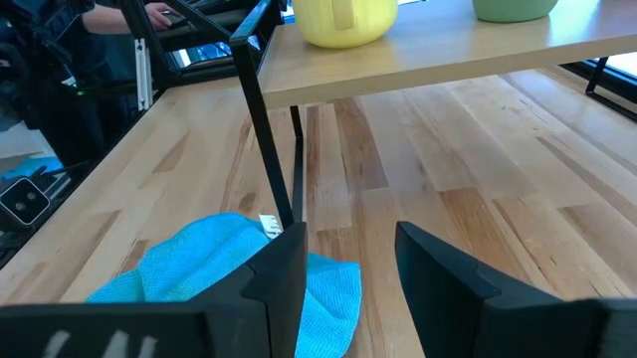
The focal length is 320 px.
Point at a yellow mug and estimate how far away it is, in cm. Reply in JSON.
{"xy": [339, 24], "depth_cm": 21.4}
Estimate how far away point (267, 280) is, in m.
0.06
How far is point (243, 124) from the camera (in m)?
0.51
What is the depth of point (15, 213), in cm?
34.9
